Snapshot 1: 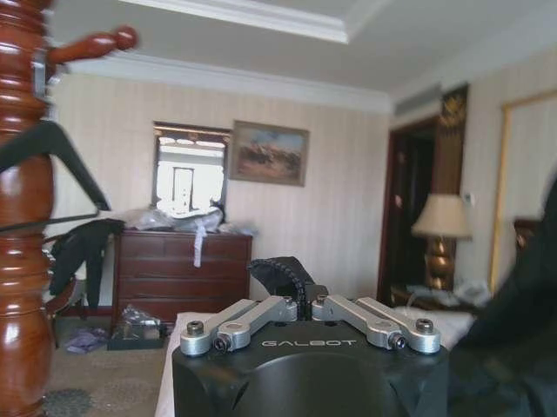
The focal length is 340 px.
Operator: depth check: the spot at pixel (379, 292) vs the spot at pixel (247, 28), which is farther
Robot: The spot at pixel (379, 292)
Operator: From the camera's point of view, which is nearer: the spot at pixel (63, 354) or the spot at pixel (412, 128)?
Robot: The spot at pixel (63, 354)
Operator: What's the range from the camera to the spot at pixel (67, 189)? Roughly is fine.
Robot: Approx. 3.2 metres
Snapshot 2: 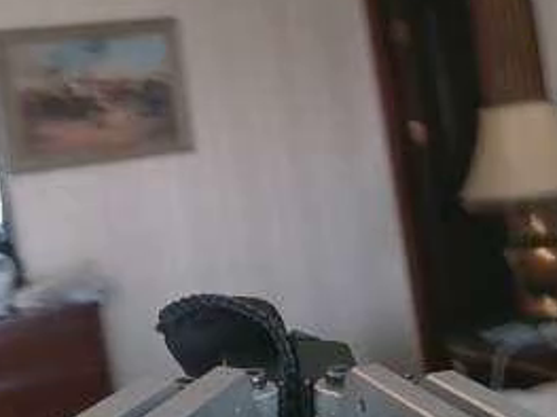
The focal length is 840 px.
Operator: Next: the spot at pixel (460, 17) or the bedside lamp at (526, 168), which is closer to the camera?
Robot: The bedside lamp at (526, 168)
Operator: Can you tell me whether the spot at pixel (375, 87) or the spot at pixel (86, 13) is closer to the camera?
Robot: The spot at pixel (86, 13)
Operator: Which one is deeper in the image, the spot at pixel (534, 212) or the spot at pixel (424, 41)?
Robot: The spot at pixel (424, 41)
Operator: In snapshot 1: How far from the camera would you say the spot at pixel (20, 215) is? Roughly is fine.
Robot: Approx. 0.4 metres
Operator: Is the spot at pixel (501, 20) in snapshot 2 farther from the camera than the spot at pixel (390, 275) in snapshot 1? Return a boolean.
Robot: False
